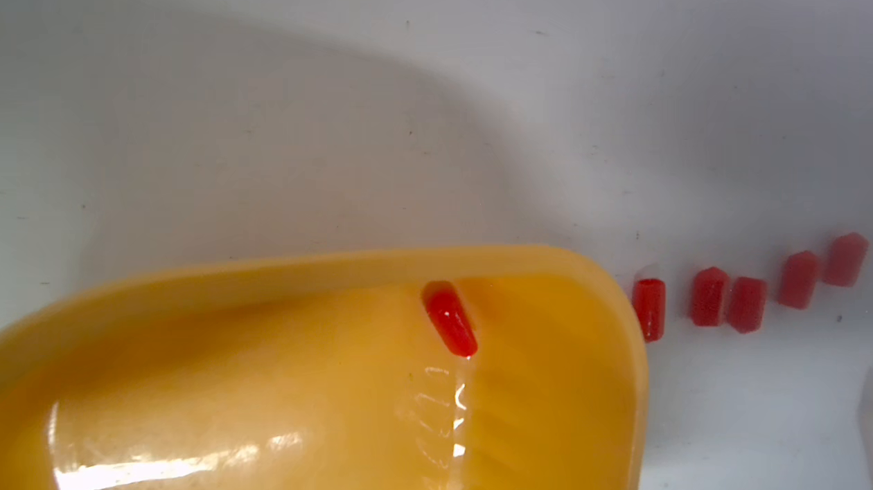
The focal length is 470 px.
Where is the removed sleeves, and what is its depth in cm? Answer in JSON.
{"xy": [746, 302], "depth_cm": 20.7}
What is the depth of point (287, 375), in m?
0.153
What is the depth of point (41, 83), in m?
0.123
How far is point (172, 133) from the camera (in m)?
0.134
